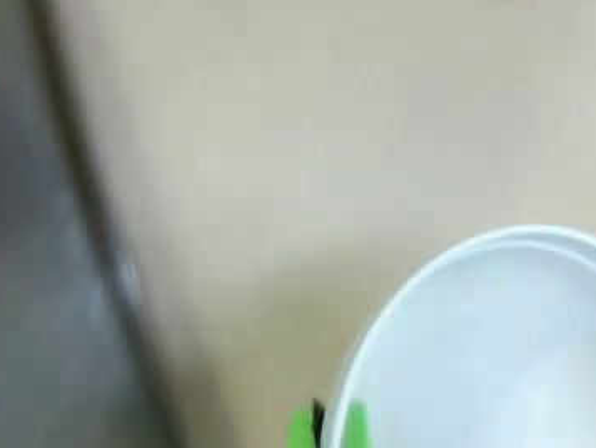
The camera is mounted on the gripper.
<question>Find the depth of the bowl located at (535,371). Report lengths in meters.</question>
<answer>0.15</answer>
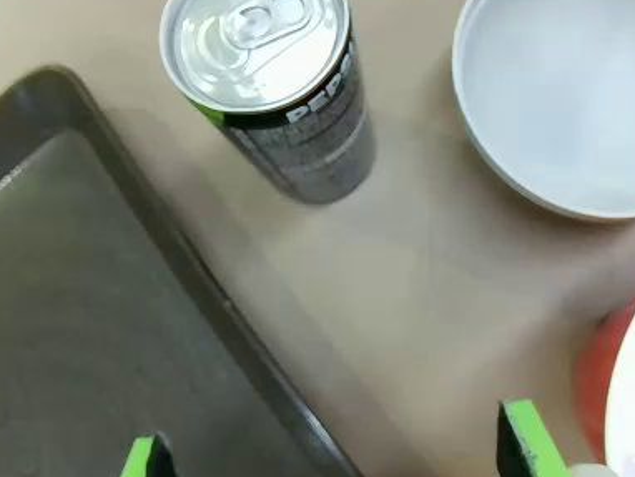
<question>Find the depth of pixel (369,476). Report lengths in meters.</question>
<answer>0.23</answer>
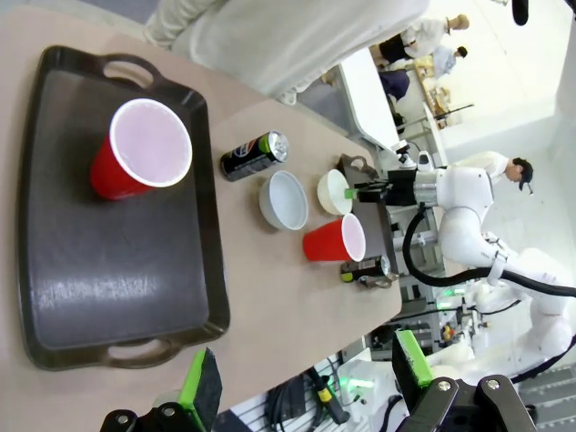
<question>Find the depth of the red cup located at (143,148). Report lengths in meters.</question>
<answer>0.36</answer>
